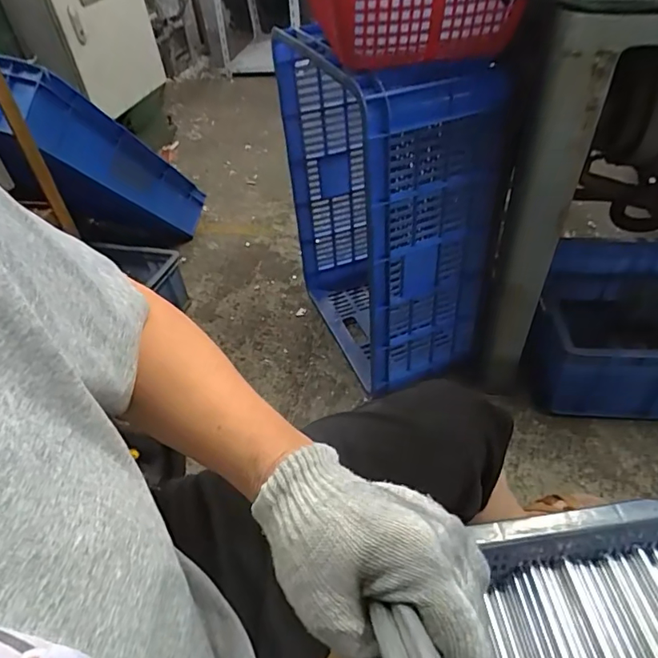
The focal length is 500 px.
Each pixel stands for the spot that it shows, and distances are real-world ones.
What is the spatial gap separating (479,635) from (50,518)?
0.166 metres

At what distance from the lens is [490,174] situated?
0.752 meters

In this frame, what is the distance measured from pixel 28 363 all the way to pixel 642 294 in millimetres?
1237

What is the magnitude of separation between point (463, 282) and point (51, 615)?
828mm

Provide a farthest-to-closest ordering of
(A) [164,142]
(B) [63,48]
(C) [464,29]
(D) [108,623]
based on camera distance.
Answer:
(A) [164,142] > (B) [63,48] > (C) [464,29] > (D) [108,623]

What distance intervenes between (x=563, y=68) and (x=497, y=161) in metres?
0.147

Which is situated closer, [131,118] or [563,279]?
[563,279]

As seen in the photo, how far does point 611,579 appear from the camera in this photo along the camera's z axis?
431 millimetres

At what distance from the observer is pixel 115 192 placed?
1.215 meters

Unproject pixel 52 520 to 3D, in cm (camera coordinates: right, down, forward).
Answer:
(-9.9, 6.9, 17.9)

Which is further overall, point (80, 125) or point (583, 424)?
point (80, 125)

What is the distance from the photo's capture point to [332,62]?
678 mm

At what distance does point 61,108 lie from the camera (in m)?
1.008

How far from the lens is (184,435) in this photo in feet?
0.966

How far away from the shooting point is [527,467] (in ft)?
2.918

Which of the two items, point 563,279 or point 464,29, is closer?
point 464,29

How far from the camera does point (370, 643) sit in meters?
0.214

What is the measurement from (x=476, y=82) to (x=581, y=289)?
0.679m

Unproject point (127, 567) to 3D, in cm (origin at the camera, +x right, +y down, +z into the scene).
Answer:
(-8.1, 9.6, 20.1)

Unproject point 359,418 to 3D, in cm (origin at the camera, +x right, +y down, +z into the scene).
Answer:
(2.6, 7.6, 42.6)

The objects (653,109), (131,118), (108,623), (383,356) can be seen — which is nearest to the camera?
(108,623)

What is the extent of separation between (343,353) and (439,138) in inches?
22.65

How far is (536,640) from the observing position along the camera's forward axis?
0.418 m
